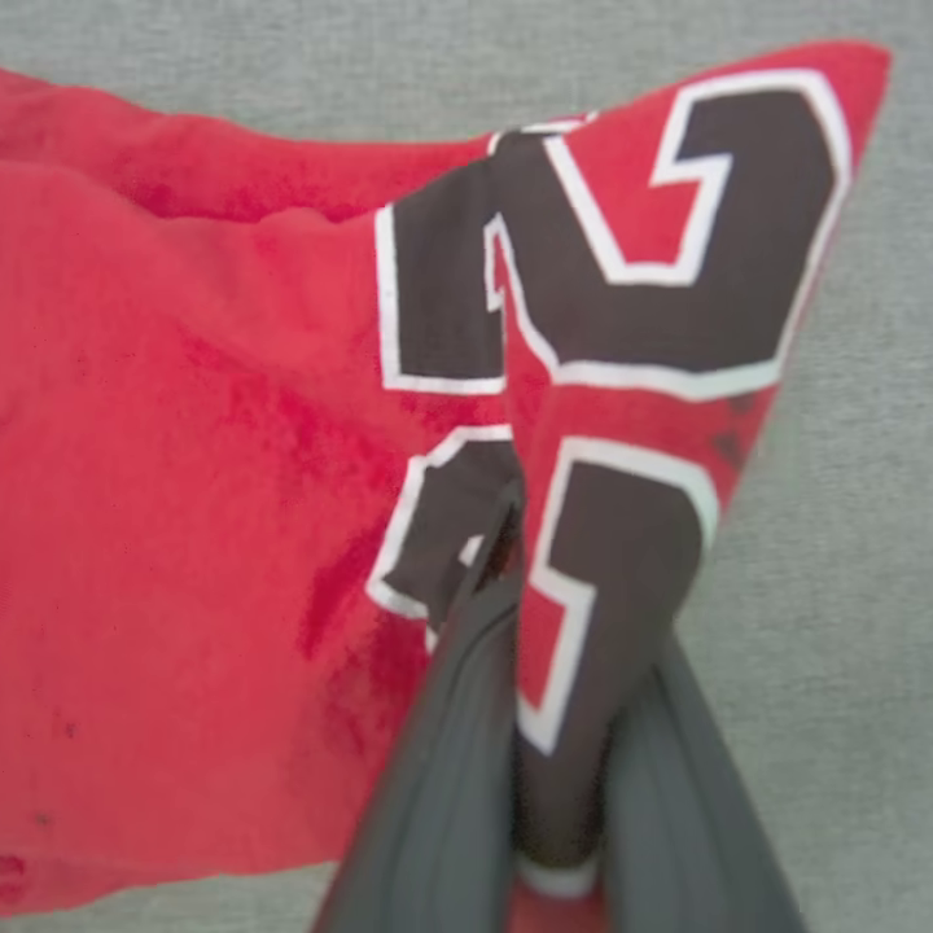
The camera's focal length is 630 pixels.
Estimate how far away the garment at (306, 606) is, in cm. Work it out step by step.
True size: about 16.1 cm
Edge pixels: (297, 143), (311, 861)
Size in the image = sqrt((311 - 297)^2 + (861 - 143)^2) = 718 px
Depth = focal length * true size / size in the image = 630 * 16.1 / 718 = 14.1 cm
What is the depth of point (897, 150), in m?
0.171
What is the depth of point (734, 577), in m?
0.159
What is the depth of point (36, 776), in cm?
12.8
